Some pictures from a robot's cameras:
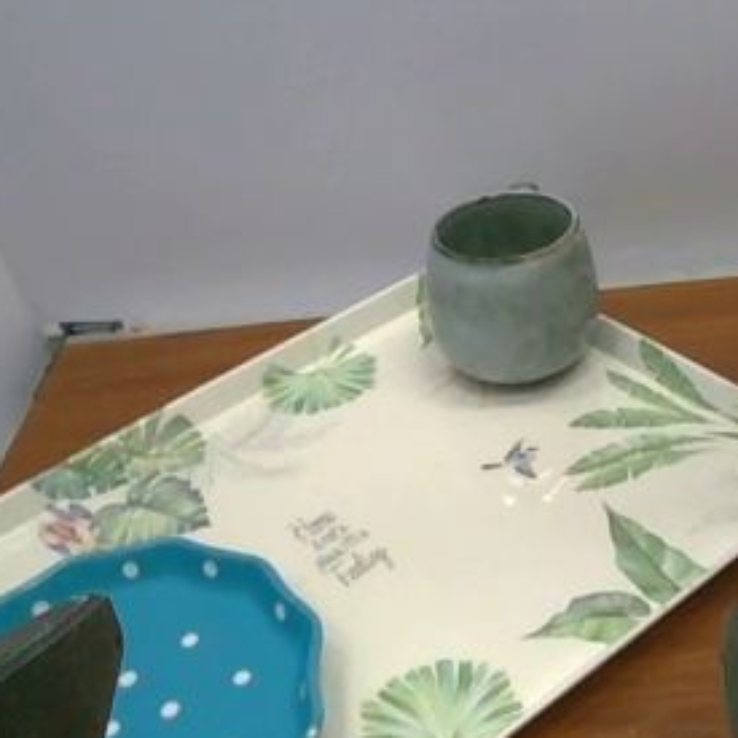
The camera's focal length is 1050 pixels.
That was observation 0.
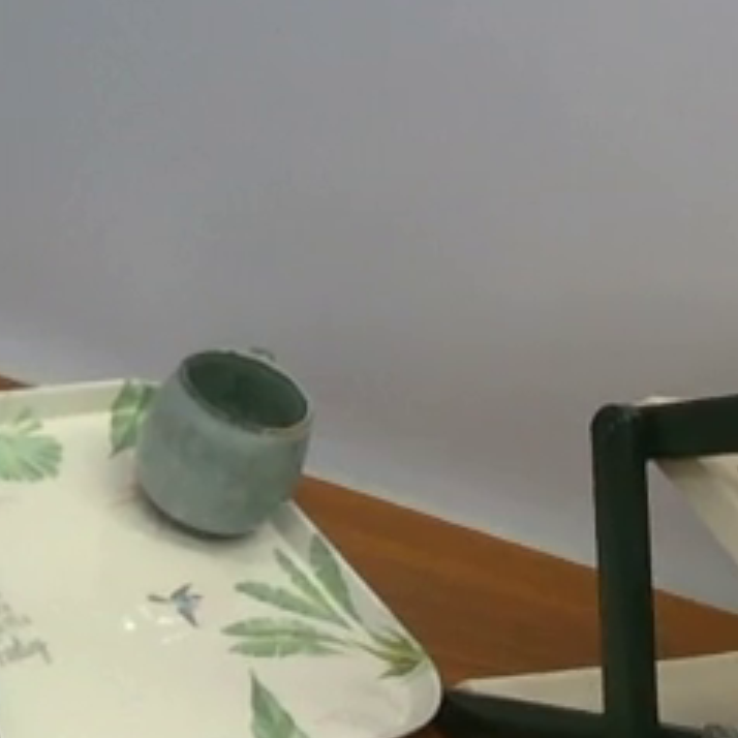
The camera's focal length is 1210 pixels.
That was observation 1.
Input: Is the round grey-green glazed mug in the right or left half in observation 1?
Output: left
